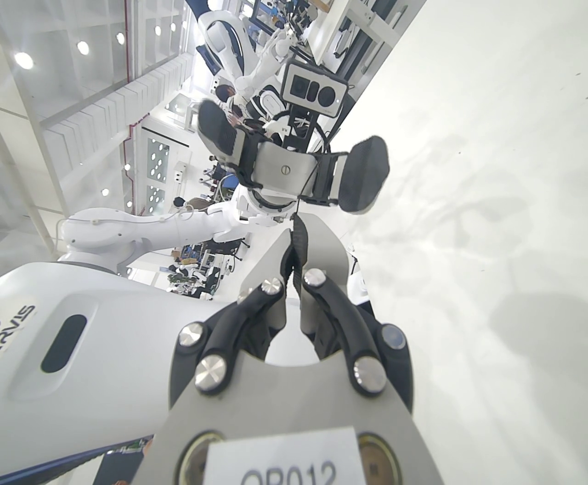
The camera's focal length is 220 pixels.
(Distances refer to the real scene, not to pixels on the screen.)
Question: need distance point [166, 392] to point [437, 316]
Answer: 39.4 centimetres.

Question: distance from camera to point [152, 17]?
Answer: 398.0 centimetres.

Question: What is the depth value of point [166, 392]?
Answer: 31.2 centimetres.

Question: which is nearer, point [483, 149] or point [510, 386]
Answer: Point [510, 386].

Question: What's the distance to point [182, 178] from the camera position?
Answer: 517.2 centimetres.

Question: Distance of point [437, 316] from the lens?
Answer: 21.7 centimetres.

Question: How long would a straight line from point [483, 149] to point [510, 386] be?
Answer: 22.3 centimetres.

